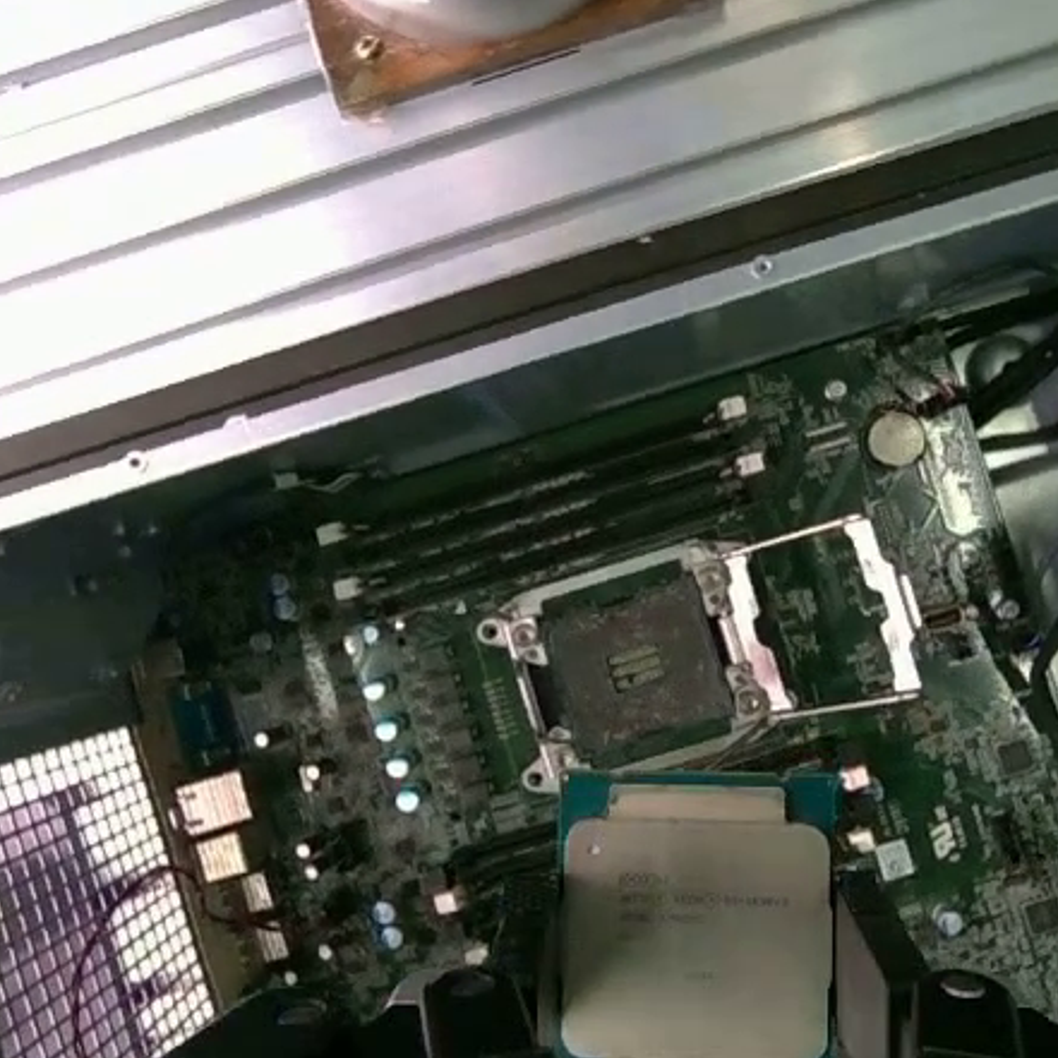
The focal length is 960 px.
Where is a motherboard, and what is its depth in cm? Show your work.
Location: (749, 569)
Opposite edges: (194, 860), (1000, 672)
Span in the image = √((1000 − 194)² + (860 − 672)²) = 828 px
Physical span ≈ 28.9 cm
Depth = focal length × physical span ÷ span in the image = 960 × 28.9 ÷ 828 = 33.5 cm
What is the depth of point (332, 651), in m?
0.347
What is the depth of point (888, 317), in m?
0.334
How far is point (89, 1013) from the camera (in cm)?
25.0
